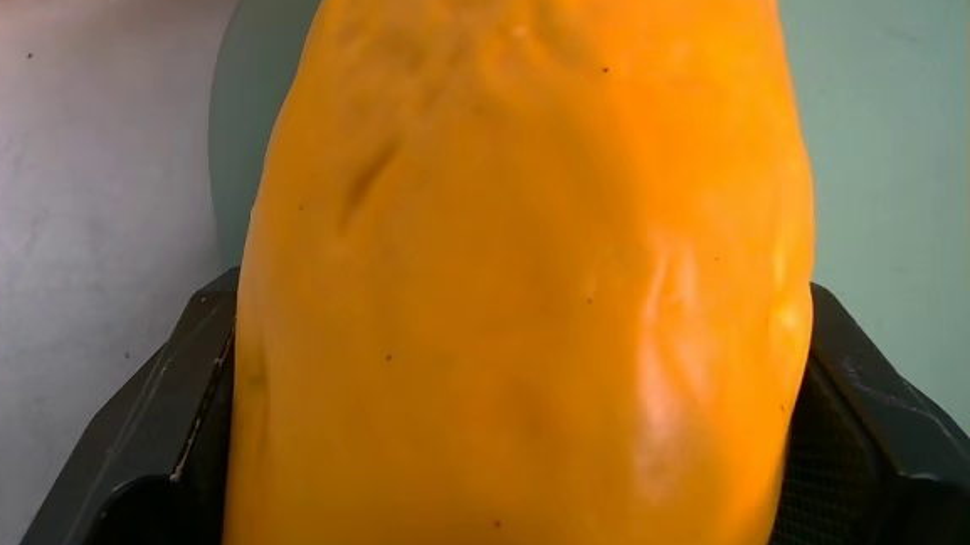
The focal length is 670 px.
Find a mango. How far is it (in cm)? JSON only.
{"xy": [518, 227], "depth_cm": 5.4}
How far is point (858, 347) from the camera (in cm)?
6.7
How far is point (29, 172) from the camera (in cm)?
10.6
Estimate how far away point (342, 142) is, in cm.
6.0
